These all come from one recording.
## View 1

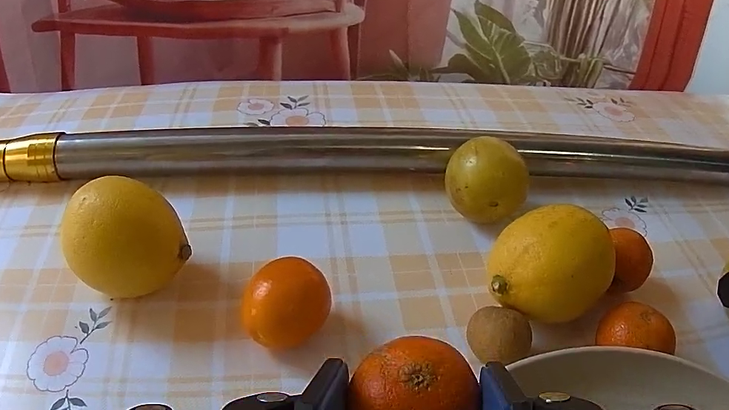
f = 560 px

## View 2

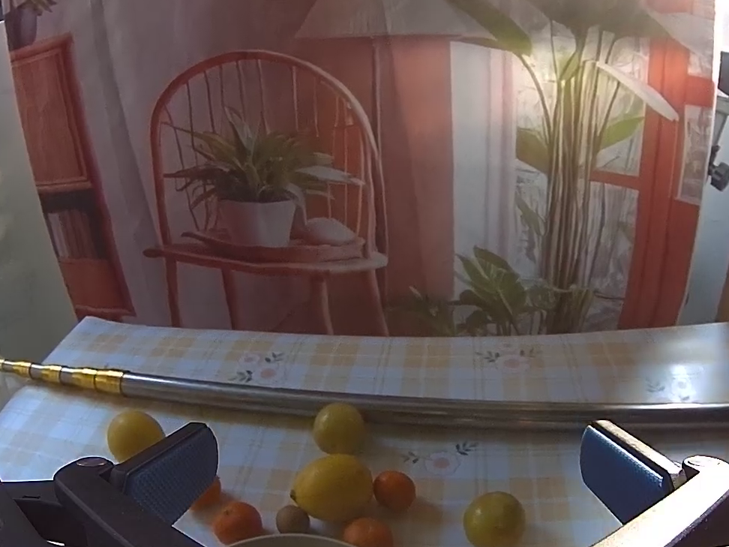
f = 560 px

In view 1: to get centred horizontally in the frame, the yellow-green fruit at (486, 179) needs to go left.
